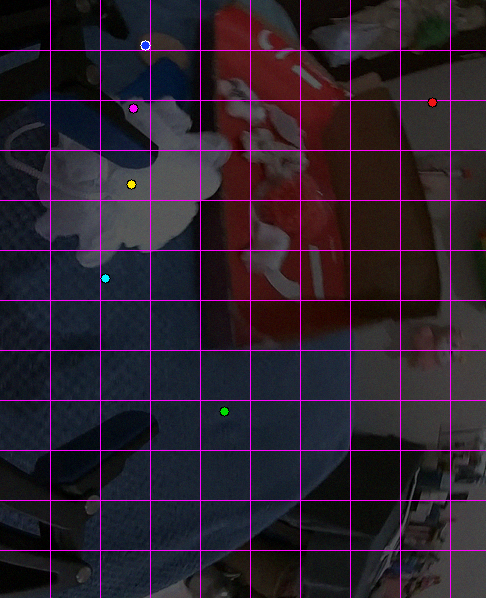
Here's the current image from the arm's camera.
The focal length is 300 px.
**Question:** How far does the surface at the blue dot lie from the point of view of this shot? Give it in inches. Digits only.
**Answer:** 7.0

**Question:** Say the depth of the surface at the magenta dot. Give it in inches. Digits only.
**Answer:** 4.6

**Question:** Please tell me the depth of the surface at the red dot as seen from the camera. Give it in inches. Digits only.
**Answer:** 39.1

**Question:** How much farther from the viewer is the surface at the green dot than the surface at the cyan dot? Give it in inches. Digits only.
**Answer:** 2.4

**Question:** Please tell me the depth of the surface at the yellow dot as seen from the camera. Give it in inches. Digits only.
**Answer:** 4.8

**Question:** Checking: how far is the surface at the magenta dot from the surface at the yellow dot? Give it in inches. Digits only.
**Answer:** 1.6

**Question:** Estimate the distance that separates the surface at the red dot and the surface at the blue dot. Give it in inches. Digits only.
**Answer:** 59.7

